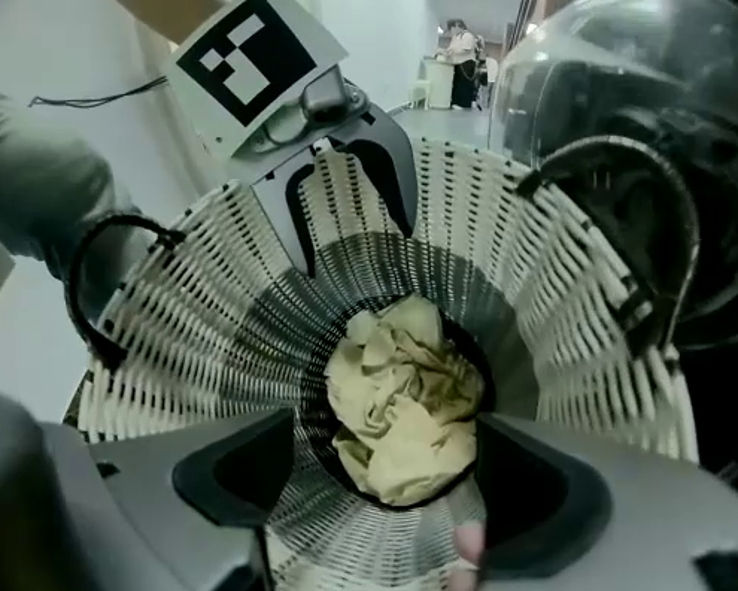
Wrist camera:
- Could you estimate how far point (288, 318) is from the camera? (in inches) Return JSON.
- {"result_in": 13.4}
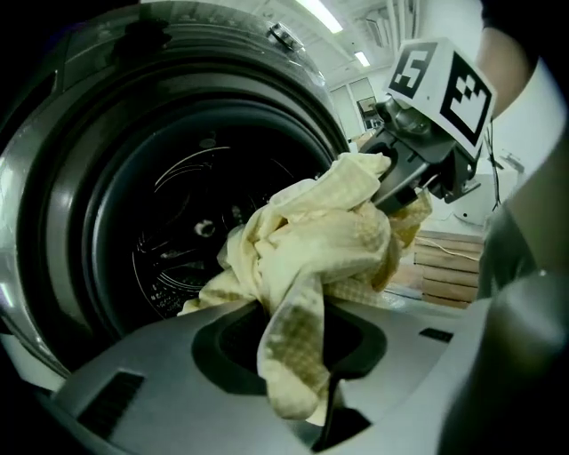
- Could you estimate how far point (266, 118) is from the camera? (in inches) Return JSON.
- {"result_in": 4.3}
